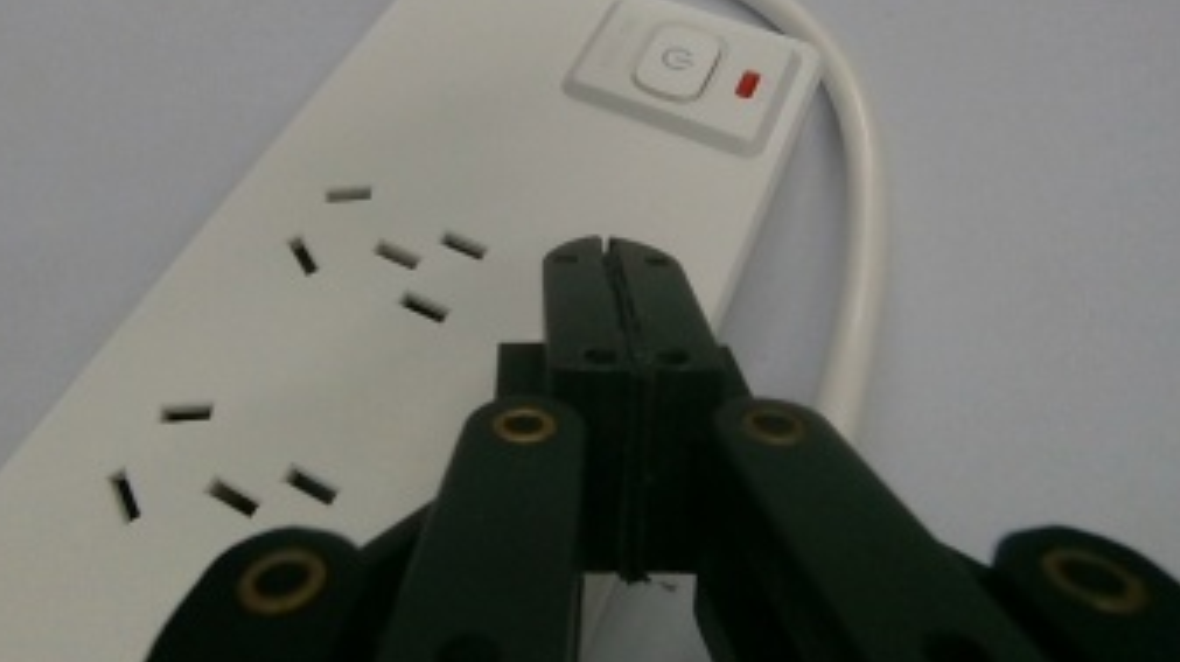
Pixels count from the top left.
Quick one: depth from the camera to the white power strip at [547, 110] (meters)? About 0.142 m.
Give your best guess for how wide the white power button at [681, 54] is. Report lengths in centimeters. Around 1.3 cm across.
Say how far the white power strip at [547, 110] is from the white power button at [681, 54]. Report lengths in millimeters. Best guess: 28 mm.
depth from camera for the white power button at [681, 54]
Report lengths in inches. 5.7 in, roughly.
